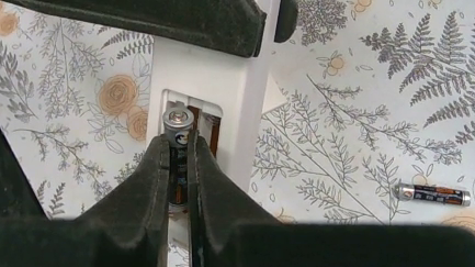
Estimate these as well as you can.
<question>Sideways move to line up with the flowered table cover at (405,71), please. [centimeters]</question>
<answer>right by 16.7 cm</answer>
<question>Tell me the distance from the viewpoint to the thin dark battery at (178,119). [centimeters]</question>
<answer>~14.0 cm</answer>
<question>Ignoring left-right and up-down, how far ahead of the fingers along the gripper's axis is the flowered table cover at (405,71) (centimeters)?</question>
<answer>~13.8 cm</answer>
